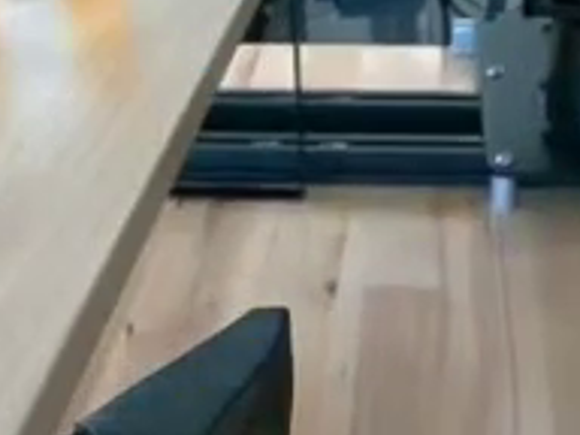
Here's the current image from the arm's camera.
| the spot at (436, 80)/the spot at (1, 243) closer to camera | spot at (1, 243) |
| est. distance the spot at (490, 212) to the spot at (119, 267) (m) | 0.29 |
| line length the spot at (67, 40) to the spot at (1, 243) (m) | 0.11 |
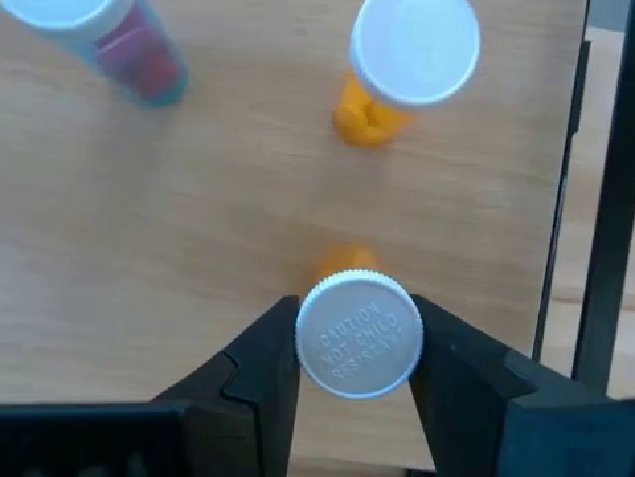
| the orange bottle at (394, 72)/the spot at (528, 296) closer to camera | orange bottle at (394, 72) |
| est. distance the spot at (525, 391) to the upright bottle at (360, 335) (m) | 0.04 |
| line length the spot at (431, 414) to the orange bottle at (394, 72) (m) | 0.07 |
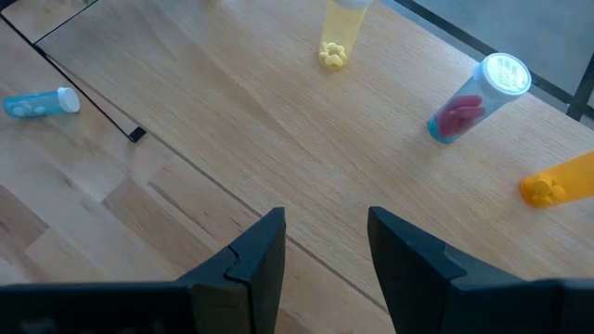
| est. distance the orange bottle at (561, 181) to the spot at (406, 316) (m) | 0.16 |
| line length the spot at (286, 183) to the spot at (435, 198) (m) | 0.10 |
